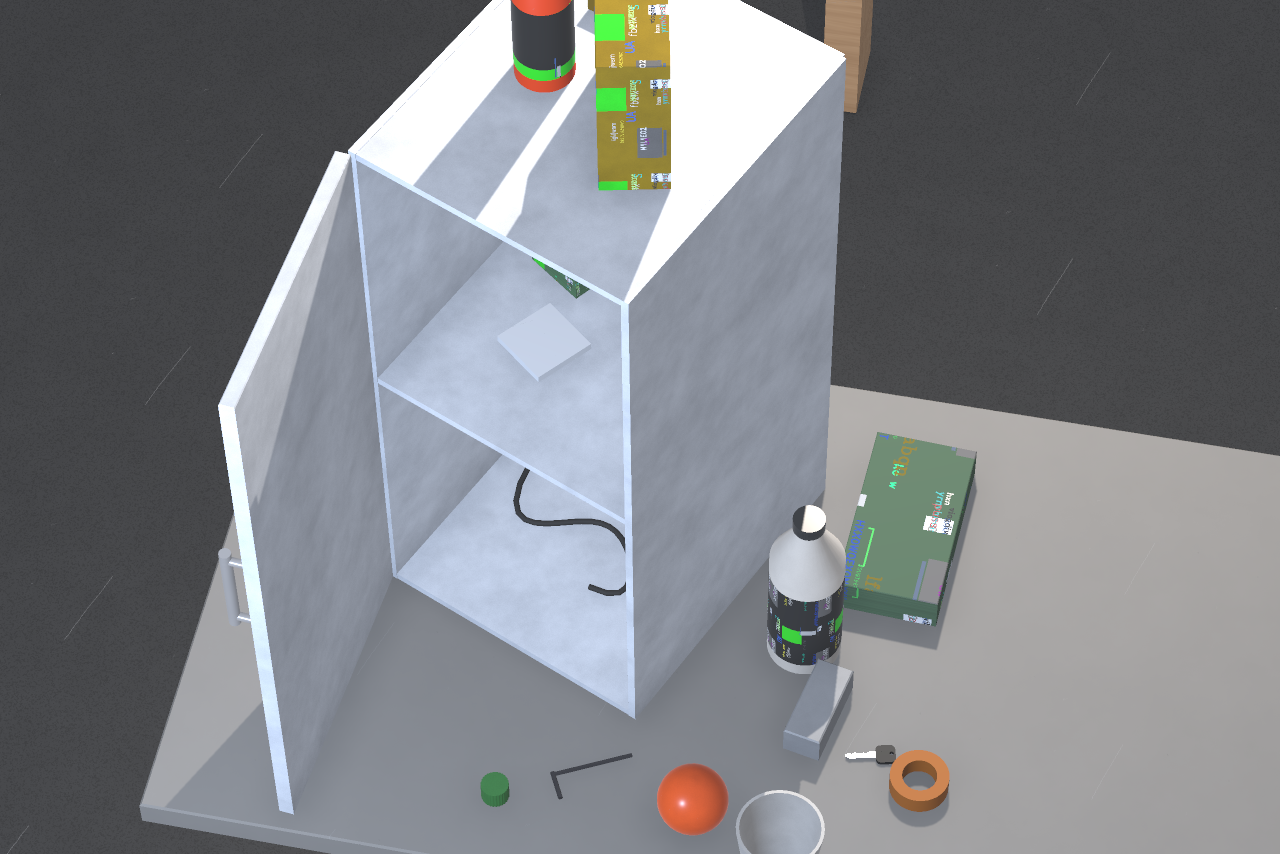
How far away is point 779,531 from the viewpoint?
3924 millimetres

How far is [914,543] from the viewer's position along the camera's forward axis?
3.895 m

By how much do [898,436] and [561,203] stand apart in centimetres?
68.9

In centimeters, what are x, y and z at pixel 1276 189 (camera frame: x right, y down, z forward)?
(80.2, -29.9, 520.4)

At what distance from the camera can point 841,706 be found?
12.530 ft

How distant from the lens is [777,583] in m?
3.758

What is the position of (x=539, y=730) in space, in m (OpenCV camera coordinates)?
(-0.093, 0.281, 3.821)

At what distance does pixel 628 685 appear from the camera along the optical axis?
12.429ft

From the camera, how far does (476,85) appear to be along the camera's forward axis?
3.462 meters

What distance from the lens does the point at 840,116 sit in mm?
3530

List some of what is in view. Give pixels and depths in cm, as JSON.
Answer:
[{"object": "ball", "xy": [692, 799], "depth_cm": 370.6}, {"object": "key", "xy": [877, 754], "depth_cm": 379.8}]

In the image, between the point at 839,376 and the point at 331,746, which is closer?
the point at 331,746

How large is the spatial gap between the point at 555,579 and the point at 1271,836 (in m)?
0.710

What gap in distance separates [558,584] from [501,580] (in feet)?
0.178

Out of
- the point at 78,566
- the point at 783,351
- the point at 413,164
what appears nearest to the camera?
the point at 413,164

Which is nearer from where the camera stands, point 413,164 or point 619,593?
point 413,164

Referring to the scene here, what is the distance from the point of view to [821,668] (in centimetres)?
382.1

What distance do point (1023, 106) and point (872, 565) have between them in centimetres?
153.2
